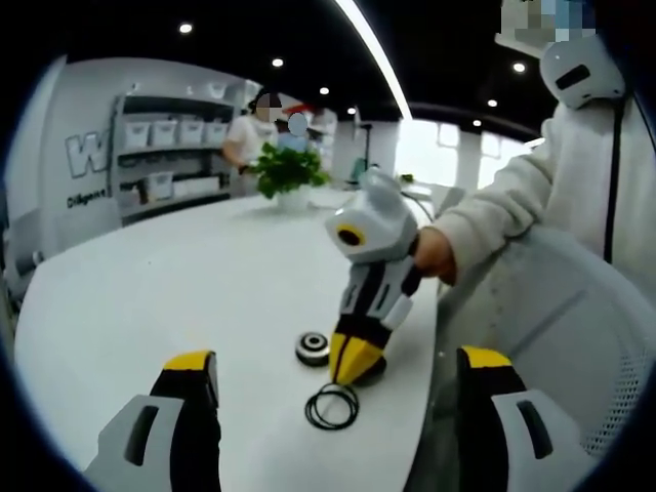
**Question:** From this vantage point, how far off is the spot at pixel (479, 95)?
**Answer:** Roughly 2.59 meters from the viewpoint.

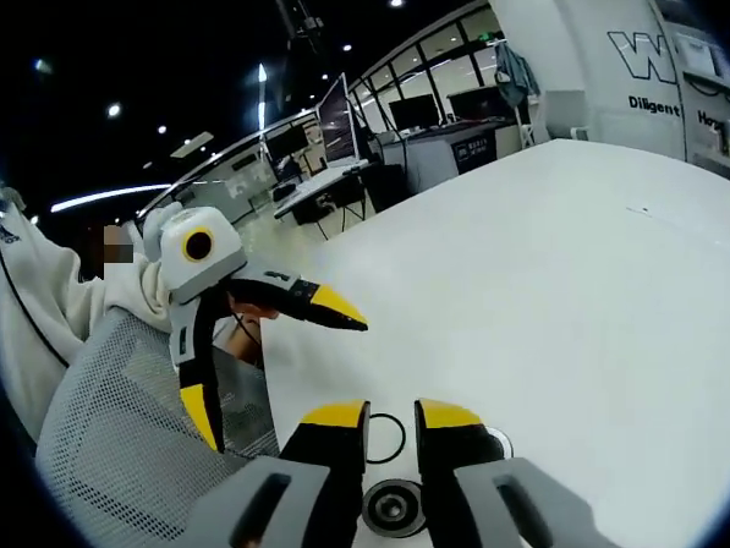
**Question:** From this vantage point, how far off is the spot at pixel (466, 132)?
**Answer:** Roughly 1.74 meters from the viewpoint.

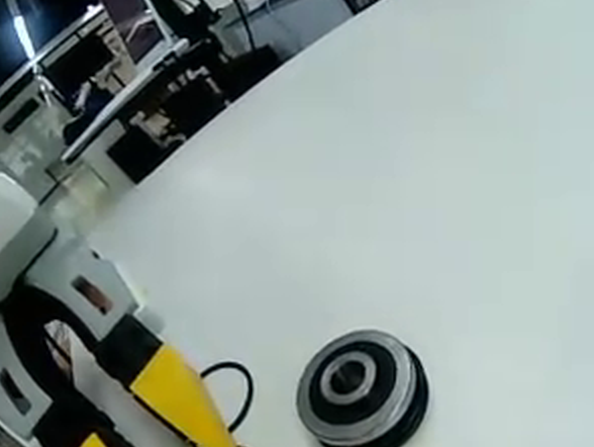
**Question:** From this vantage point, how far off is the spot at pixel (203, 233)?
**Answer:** Roughly 0.33 meters from the viewpoint.

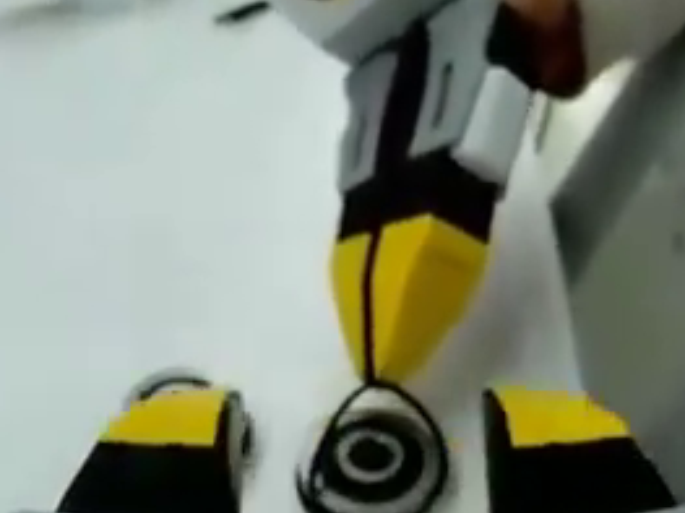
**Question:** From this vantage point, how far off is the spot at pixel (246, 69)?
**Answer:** Roughly 0.48 meters from the viewpoint.

